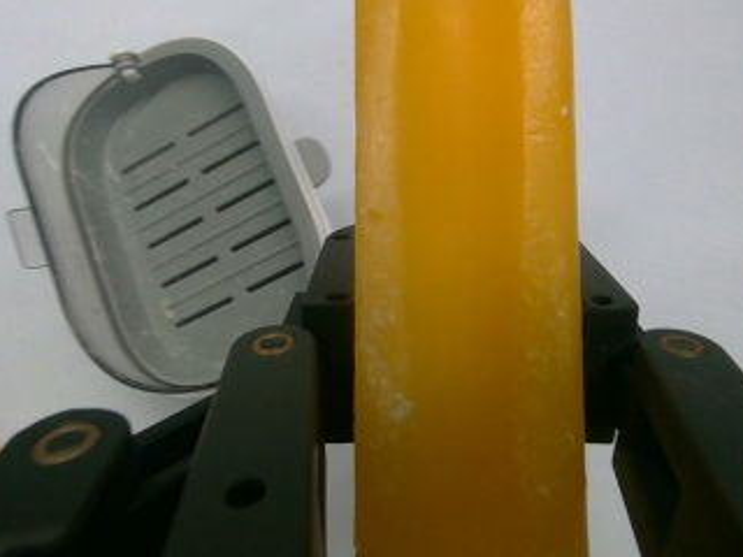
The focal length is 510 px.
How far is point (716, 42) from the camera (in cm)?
25.3
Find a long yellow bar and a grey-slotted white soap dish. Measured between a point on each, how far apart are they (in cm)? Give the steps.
Long yellow bar: pixel (467, 407), depth ≈ 6.8 cm
Grey-slotted white soap dish: pixel (175, 226), depth ≈ 19.0 cm
Gap in the image plane ≈ 10.5 cm
Depth gap = 19.0 − 6.8 = 12.2 cm
Total distance = √(gap in the image plane² + depth gap²) = √(10.5² + 12.2²) = 16.1 cm
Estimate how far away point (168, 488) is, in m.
0.07
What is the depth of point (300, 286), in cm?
17.9
